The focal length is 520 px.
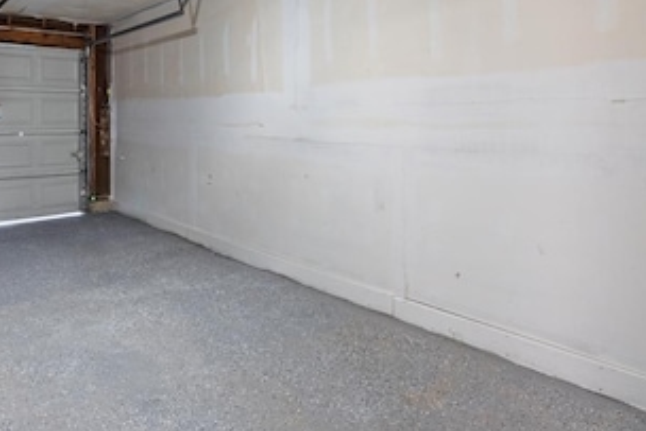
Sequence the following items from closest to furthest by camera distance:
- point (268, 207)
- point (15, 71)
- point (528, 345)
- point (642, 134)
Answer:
point (642, 134) → point (528, 345) → point (268, 207) → point (15, 71)

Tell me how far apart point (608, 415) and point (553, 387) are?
0.80 feet

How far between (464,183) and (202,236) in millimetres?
2845

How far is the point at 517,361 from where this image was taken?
9.91 ft

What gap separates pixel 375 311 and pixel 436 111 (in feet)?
4.36

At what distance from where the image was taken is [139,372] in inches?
98.7

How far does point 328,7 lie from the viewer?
3.62 m

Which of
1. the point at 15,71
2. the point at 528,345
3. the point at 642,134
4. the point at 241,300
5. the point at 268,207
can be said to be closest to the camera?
the point at 642,134

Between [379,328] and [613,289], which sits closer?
[613,289]

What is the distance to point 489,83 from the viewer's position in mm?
2936

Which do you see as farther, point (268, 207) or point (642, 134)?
point (268, 207)

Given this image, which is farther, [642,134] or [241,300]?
[241,300]

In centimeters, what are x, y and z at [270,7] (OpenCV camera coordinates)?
(-44, -169, 405)

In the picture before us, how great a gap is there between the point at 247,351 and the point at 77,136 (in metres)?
4.80

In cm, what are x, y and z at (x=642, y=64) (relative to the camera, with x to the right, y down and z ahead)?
(130, -67, 248)

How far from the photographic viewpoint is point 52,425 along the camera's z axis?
6.61 feet

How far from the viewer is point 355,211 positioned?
3714 millimetres

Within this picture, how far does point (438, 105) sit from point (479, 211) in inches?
24.9

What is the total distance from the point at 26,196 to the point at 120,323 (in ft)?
12.8

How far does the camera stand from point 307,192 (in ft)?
13.2

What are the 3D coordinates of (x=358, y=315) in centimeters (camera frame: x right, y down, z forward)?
(16, 60, 352)

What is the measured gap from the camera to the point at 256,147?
4.44 metres

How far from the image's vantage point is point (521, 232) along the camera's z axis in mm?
2944
